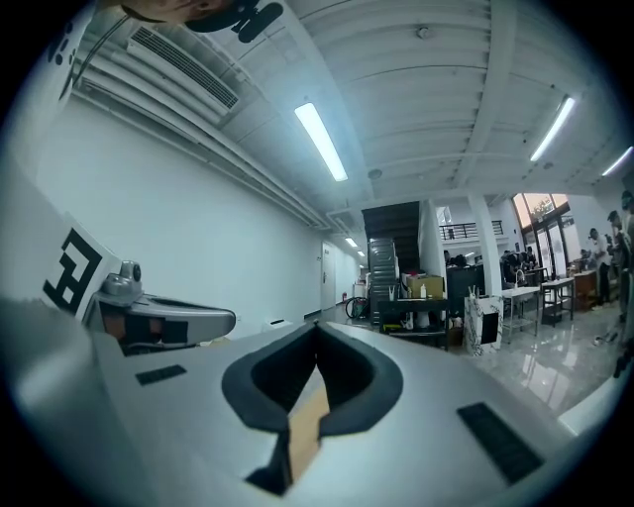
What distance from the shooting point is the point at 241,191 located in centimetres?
196.0

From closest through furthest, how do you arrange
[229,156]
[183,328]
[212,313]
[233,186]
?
[183,328]
[212,313]
[229,156]
[233,186]

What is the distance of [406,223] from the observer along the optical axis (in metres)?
3.05

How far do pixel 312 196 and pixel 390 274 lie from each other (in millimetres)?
2140

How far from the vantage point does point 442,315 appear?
1952 mm

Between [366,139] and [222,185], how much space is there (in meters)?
1.93

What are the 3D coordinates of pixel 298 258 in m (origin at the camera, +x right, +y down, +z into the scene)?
(-0.338, 0.106, 3.175)

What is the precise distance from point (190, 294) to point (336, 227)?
3.50 meters

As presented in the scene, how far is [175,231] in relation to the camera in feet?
3.87

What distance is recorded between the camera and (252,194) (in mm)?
2144

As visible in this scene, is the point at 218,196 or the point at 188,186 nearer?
the point at 188,186

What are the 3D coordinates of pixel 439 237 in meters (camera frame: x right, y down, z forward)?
(2.227, -0.301, 2.215)

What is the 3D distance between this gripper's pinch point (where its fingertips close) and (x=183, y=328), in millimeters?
104

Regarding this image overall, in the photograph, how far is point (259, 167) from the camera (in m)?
1.70

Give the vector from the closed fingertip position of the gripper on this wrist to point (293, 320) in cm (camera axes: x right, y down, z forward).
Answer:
(-39.7, 124.0, 265.6)

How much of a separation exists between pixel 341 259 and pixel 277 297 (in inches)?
144.73

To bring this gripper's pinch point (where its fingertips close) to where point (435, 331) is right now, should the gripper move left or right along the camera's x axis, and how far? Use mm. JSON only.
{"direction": "right", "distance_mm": 1695}

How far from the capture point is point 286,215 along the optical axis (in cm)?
293.1

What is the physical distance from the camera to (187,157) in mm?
1245

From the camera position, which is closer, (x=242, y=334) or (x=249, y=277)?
(x=242, y=334)

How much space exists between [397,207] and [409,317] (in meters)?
2.20

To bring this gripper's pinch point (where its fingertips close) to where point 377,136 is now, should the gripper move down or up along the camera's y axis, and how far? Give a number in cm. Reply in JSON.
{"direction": "up", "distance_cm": 150.4}

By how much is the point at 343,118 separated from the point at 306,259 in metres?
2.76

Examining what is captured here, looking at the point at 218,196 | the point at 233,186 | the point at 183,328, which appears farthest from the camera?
the point at 233,186

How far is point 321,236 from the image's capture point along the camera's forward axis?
4.32 metres

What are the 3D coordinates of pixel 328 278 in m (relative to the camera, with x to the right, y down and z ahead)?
(0.422, 0.754, 4.495)

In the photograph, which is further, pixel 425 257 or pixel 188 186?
pixel 425 257
